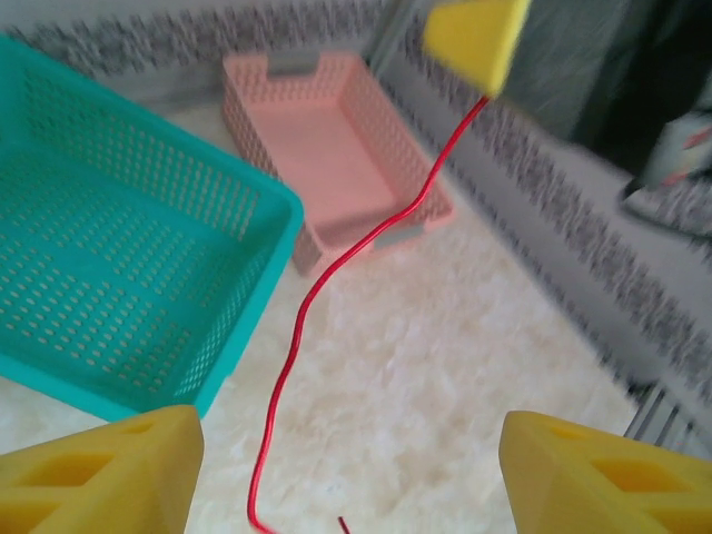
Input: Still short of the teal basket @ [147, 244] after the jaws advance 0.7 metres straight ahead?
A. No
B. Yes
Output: A
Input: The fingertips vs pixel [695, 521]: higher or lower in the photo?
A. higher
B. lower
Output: A
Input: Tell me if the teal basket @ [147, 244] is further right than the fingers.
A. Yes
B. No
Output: B
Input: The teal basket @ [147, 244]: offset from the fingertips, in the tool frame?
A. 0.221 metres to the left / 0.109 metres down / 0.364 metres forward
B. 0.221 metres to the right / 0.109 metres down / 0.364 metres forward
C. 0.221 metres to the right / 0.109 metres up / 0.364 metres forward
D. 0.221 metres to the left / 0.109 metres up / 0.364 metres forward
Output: A
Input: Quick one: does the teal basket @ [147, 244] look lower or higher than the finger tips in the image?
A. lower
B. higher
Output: B
